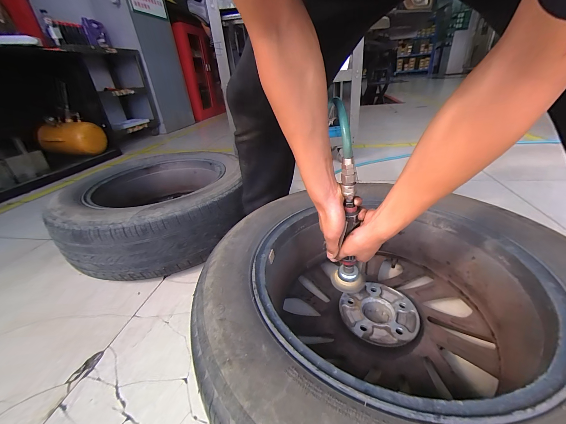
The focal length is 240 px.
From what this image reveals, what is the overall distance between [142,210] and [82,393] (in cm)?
38.1

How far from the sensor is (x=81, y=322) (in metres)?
0.592

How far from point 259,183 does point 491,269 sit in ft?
1.629

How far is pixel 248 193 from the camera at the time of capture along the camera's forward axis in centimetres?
61.9

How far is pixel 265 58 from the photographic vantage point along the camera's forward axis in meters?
0.306

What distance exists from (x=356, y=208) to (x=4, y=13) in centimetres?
238.6

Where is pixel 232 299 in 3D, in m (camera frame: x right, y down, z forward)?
(-0.074, 0.128, 0.356)

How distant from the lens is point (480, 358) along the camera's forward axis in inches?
17.52

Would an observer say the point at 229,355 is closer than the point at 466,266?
Yes

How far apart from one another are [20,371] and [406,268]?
87.5 cm

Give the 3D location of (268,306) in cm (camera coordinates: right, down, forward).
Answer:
(-2.1, 14.1, 36.2)

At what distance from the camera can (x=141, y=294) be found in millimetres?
656

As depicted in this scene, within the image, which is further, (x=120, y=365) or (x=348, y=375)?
(x=120, y=365)

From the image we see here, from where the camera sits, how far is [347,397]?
24.7 cm

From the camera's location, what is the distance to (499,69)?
0.735 feet

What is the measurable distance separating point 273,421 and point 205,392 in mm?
89

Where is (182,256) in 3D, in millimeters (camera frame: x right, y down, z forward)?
(-277, 124, 674)

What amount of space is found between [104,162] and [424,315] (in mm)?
1942

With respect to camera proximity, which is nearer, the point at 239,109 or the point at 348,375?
the point at 348,375

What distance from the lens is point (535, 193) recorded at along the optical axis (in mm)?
1060

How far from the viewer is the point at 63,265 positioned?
27.89 inches

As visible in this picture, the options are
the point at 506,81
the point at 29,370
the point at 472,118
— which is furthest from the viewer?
the point at 29,370

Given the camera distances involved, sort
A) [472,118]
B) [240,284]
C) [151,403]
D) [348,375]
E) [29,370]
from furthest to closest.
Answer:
1. [29,370]
2. [151,403]
3. [240,284]
4. [348,375]
5. [472,118]
